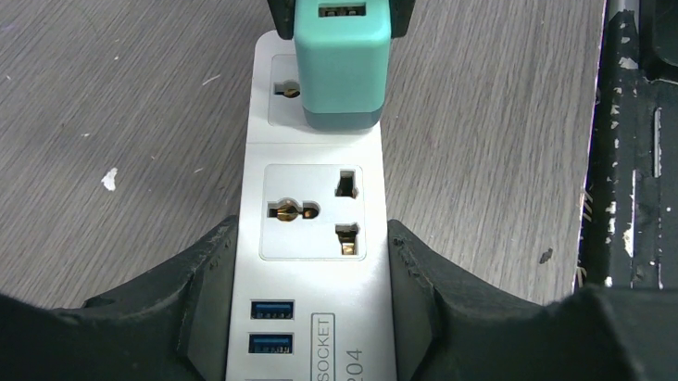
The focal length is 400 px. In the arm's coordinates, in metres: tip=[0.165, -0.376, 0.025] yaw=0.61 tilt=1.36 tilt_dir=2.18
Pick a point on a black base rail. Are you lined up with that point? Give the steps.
Black base rail: at (644, 142)
Spot straight below the gripper: (311, 229)
Offset right in the picture: about 0.152 m
Offset up in the picture: about 0.045 m
Picture right, in the arm's axes = (cos(yaw), sin(yaw)) = (cos(0.61), sin(0.61)) = (0.820, 0.573)
Picture up, in the arm's axes = (-sin(yaw), cos(yaw)) = (-0.573, 0.820)
Move = offset right * picture right + offset up * picture up = 0.152 * (0.820, 0.573) + 0.045 * (-0.573, 0.820) = (0.099, 0.124) m
Goal = tip + move = (0.165, -0.376) + (0.099, 0.124) = (0.264, -0.252) m
Length of the move = sqrt(0.099^2 + 0.124^2) = 0.159 m
Lined up (within 0.02 m)? 0.159 >= 0.02, so no
